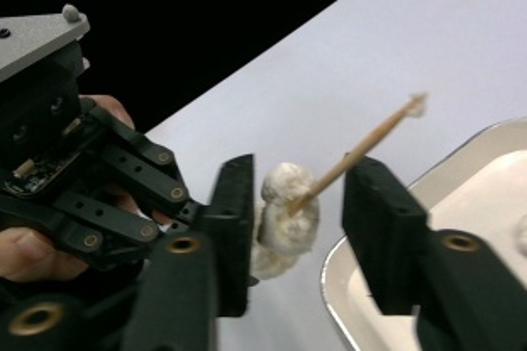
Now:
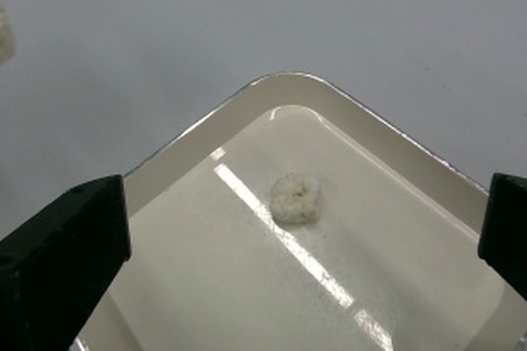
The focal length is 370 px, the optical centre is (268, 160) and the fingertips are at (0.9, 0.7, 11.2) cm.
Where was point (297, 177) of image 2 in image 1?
out of view
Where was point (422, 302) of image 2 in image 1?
out of view
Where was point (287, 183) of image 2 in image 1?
out of view
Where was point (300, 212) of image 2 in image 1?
out of view
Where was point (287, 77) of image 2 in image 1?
[516, 124]
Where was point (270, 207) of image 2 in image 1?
[517, 242]
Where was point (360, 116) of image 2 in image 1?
out of view
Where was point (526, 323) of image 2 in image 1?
out of view
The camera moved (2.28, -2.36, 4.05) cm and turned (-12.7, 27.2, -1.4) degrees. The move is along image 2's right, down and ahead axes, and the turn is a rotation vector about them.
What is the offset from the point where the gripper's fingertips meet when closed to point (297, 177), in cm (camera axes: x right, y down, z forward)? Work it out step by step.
Same point in image 1: out of view, so can't triangulate
Estimated depth ≈ 16.2 cm
Right of the camera = (x − centre x) × depth ÷ focal length = (297 − 268) × 16.2 ÷ 370 = 1.3 cm
Down from the camera = (y − centre y) × depth ÷ focal length = (177 − 160) × 16.2 ÷ 370 = 0.7 cm
Offset = (right, down, depth) − fingertips = (1.3, 0.7, 16.2) − (0.9, 0.7, 11.2) = (0.4, 0.0, 5.0) cm
Between the fingers? no
